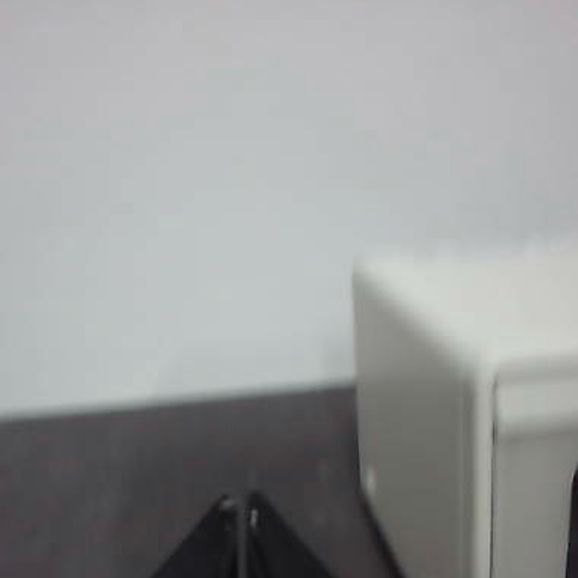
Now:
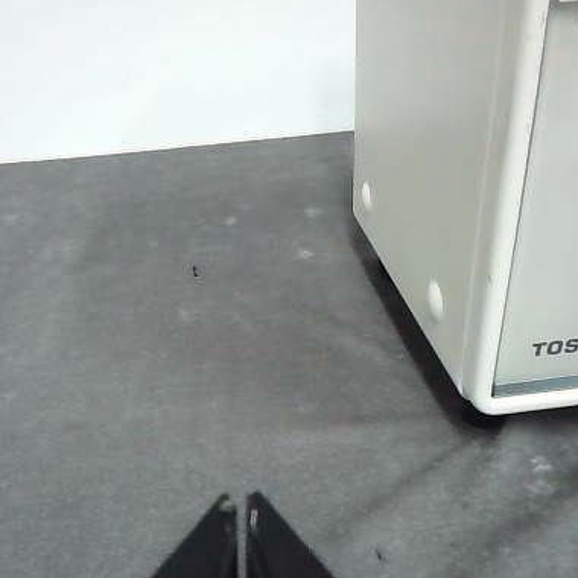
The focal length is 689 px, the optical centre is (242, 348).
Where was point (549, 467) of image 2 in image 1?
out of view
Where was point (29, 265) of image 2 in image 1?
[73, 525]
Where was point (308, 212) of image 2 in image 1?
[320, 469]
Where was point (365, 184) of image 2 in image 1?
[370, 471]
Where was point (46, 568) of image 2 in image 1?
out of view
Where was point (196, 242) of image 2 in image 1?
hidden
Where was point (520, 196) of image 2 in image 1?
[491, 548]
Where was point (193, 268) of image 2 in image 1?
hidden
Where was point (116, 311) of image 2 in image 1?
hidden
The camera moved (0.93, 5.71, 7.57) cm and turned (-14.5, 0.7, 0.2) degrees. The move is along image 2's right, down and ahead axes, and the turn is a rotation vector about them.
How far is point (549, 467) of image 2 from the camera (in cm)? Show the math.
Same point in image 1: out of view, so can't triangulate
Depth by eye ≈ 28.4 cm
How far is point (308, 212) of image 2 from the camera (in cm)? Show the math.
Same point in image 1: (320, 469)
Lens distortion: small
Without the rotation = (320, 469) rotated by (14.5, -0.7, -0.2) degrees = (311, 293)
Shift in y = 293 - 212 = 81 px
Pixels from centre = 293 - 348 = -55 px
Depth = (focal length × move down - pixels from centre × move ahead) / shift = (689 × 5.71 - (-55) × 7.57) / 81 = (3934.19 - (-416.35)) / 81 = 4350.54 / 81 = 53.7 cm
